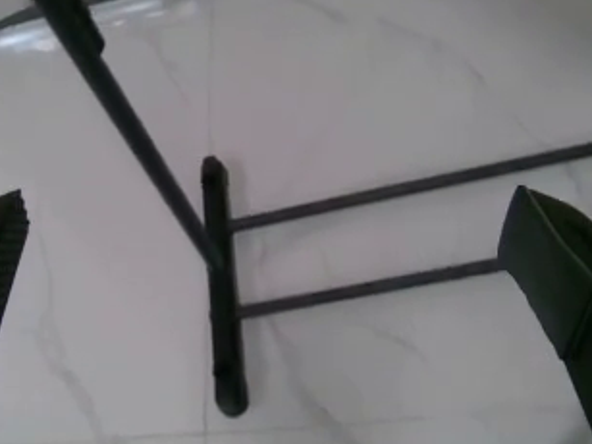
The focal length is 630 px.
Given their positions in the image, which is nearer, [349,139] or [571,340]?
[571,340]

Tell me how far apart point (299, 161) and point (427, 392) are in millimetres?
401

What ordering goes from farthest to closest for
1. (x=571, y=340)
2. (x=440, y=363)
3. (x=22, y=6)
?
1. (x=22, y=6)
2. (x=440, y=363)
3. (x=571, y=340)

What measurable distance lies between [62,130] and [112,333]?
44.7 cm

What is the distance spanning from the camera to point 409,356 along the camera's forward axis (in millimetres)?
811

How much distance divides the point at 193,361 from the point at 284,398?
0.14m

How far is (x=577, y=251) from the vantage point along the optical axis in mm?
178

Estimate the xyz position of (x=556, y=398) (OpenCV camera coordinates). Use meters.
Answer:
(0.295, 0.203, 0.757)

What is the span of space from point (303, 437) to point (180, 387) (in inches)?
7.19

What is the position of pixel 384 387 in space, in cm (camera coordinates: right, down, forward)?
(10.7, 20.5, 79.7)

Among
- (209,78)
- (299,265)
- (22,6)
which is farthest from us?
(22,6)

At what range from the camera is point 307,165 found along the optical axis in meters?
0.99

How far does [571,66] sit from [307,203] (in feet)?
1.46

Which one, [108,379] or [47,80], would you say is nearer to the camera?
[108,379]

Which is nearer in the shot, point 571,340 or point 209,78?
point 571,340

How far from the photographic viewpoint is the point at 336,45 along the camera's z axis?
1.11 meters

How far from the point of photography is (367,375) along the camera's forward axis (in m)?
0.81

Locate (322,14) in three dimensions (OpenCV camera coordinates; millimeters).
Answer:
(45, -379, 1155)

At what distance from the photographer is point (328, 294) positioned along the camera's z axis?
874mm

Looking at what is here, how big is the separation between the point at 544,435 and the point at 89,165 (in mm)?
807

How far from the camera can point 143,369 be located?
864mm

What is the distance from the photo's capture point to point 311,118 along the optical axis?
1.04 metres

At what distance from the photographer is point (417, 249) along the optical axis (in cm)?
88.4
